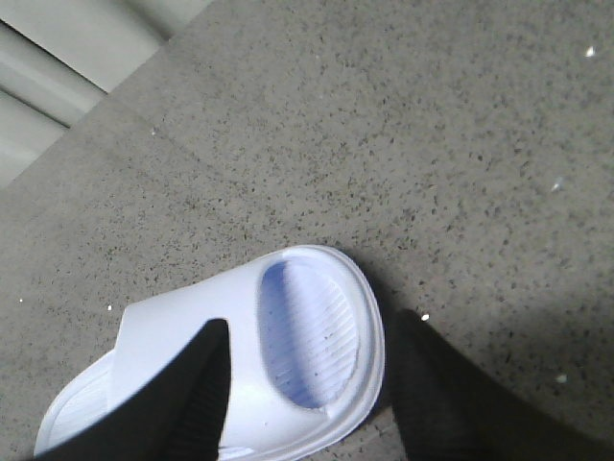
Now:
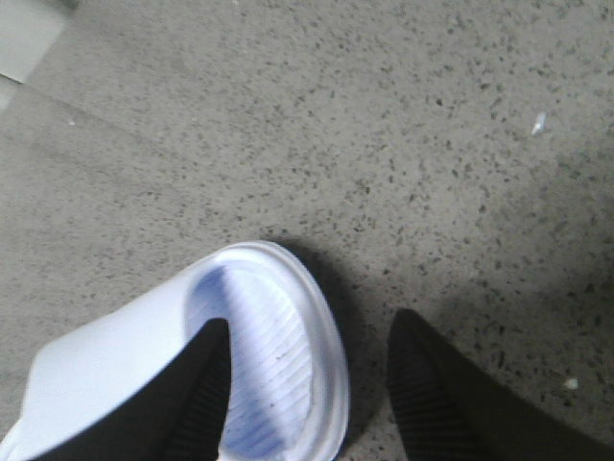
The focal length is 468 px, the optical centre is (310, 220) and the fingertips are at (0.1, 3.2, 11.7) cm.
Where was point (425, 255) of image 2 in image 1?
[455, 273]
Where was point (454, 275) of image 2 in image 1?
[477, 290]
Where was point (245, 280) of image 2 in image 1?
[304, 274]
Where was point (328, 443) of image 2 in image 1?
[363, 403]
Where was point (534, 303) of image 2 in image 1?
[539, 317]
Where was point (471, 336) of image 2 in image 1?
[486, 338]
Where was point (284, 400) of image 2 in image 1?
[328, 369]
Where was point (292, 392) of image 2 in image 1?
[335, 363]
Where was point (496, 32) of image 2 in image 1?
[531, 111]
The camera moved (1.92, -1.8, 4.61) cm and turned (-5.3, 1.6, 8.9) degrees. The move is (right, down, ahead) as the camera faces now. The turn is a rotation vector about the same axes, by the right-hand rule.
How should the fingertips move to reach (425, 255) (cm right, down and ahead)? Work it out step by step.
Match in image 1: (455, 273)
Lens distortion: small
Without the rotation = (455, 273) rotated by (5.3, -1.6, -8.9) degrees = (443, 208)
Shift in y = 208 - 255 = -47 px
Pixels from centre = 208 - 220 = -12 px
Depth = (focal length × move down - pixels from centre × move ahead) / shift = (468 × (-1.8) - (-12) × 4.61) / (-47) = (-842.4 - (-55.32)) / (-47) = -787.08 / (-47) = 16.7 cm
Right of the camera = (x - centre x) × depth / focal length = (425 - 310) × 16.7 / 468 = 4.1 cm
Down from the camera = (y - centre y) × depth / focal length = (255 - 220) × 16.7 / 468 = 1.2 cm
From the fingertips = (right, down, depth) - fingertips = (4.1, 1.2, 16.7) - (0.1, 3.2, 11.7) = (4.0, -2.0, 5.0) cm
Is that point where the fingertips would close? no
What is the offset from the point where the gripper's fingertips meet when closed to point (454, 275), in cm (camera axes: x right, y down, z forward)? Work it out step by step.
Match in image 1: (477, 290)
Lens distortion: small
Without the rotation = (477, 290) rotated by (5.3, -1.6, -8.9) degrees = (467, 221)
Shift in y = 221 - 275 = -54 px
Pixels from centre = 221 - 220 = 1 px
Depth = (focal length × move down - pixels from centre × move ahead) / shift = (468 × (-1.8) - 1 × 4.61) / (-54) = (-842.4 - 4.61) / (-54) = -847.01 / (-54) = 15.7 cm
Right of the camera = (x - centre x) × depth / focal length = (454 - 310) × 15.7 / 468 = 4.8 cm
Down from the camera = (y - centre y) × depth / focal length = (275 - 220) × 15.7 / 468 = 1.8 cm
From the fingertips = (right, down, depth) - fingertips = (4.8, 1.8, 15.7) - (0.1, 3.2, 11.7) = (4.7, -1.4, 4.0) cm
Is that point where the fingertips would close? no
